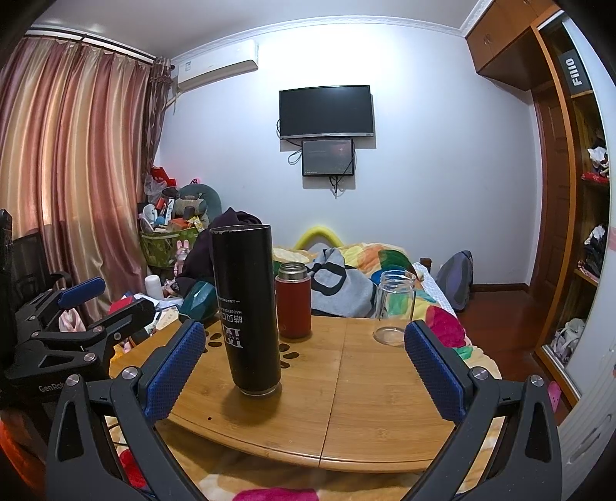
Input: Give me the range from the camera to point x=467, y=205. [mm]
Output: Around 1579 millimetres.
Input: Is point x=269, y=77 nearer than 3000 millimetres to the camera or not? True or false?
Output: True.
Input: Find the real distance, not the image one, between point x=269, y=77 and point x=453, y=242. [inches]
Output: Around 82.2 inches.
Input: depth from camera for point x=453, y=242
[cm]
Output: Around 169.0 centimetres.
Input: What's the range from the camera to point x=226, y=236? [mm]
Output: Around 204 millimetres.
